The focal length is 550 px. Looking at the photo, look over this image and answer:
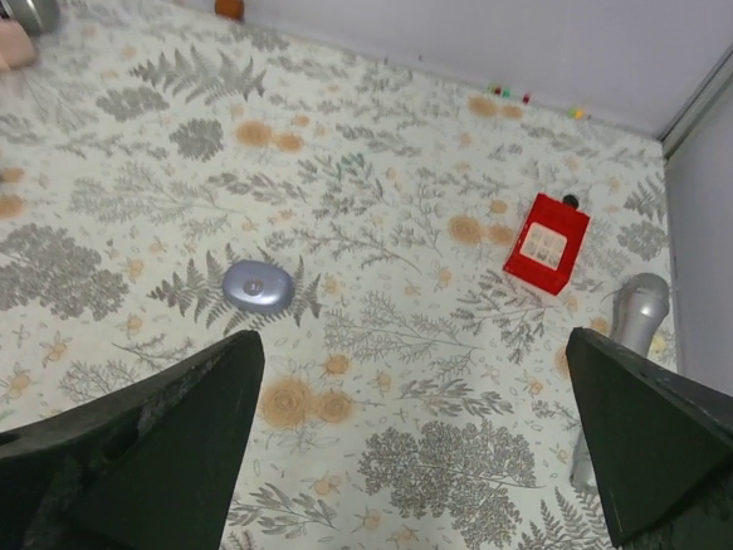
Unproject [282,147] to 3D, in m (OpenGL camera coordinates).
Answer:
(-0.093, 0.143, -0.625)

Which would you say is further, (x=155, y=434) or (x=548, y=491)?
(x=548, y=491)

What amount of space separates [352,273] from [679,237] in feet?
1.343

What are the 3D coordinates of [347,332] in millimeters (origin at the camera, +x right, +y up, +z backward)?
(-16, -55, -518)

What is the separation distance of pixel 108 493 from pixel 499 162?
0.627 metres

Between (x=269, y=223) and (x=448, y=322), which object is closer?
(x=448, y=322)

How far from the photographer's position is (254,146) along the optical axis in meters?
0.621

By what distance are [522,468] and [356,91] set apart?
480mm

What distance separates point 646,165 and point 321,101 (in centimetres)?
42.6

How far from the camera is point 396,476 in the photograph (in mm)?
456

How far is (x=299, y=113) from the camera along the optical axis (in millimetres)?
654

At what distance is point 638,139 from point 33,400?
0.735 meters

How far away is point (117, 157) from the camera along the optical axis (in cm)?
59.4

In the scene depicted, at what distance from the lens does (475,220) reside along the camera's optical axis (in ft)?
1.973

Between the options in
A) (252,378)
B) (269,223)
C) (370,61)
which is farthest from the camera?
(370,61)

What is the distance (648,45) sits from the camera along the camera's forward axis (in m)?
0.631

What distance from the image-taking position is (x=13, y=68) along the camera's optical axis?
0.638 meters

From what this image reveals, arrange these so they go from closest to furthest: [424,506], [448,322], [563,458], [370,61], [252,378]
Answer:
1. [252,378]
2. [424,506]
3. [563,458]
4. [448,322]
5. [370,61]

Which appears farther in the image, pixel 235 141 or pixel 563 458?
pixel 235 141

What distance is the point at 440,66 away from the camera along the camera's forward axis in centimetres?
72.7

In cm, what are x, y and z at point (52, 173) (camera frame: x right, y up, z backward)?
(-31.4, 10.3, -57.5)

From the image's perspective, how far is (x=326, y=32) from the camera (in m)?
0.725

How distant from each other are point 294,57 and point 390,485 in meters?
0.531
